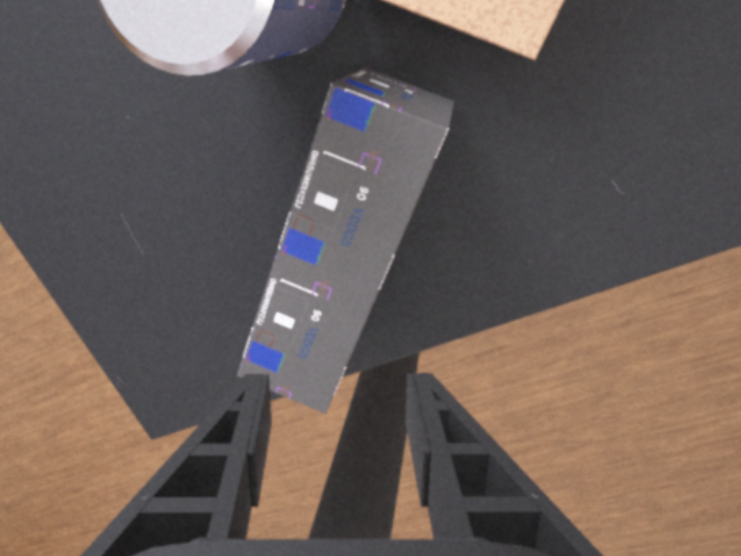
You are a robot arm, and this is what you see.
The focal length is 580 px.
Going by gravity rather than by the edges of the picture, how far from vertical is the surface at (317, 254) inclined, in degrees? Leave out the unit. 90
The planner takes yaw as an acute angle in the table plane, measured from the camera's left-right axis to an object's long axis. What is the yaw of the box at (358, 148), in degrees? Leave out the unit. 70
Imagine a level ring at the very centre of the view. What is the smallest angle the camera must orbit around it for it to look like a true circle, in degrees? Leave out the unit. 26
